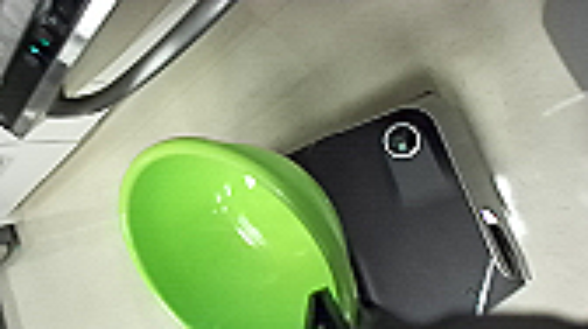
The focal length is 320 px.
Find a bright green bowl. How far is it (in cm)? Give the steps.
Position in the image: (211, 239)
Endpoints: (124, 232), (341, 232)
Apparent span = 341 - 124 = 217 px
Physical span ~ 11.2 cm
Distance from the camera = focal length * physical span / apparent span = 320 * 11.2 / 217 = 16.5 cm
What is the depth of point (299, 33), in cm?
87.7
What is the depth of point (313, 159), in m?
0.577
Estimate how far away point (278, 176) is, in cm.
15.2
